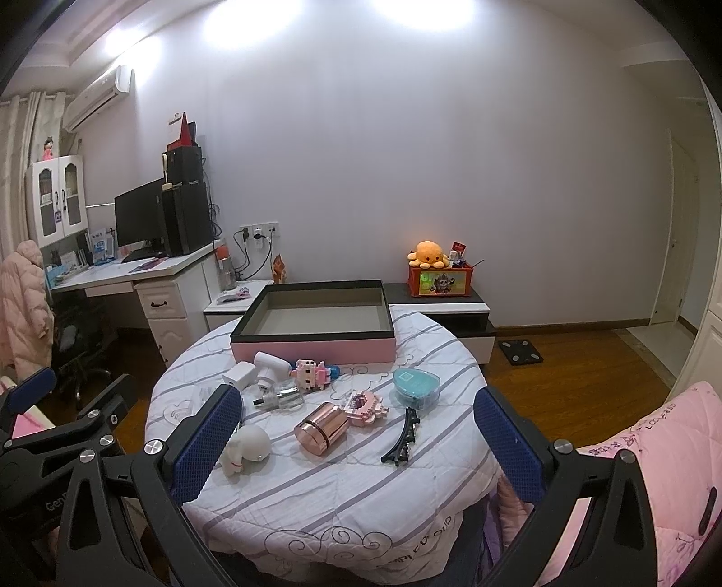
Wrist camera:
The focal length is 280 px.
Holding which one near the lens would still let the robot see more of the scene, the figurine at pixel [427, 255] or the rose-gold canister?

the rose-gold canister

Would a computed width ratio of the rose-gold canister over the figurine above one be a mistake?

yes

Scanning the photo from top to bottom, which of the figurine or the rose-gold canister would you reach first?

the figurine

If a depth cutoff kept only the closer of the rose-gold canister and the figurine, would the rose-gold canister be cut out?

no

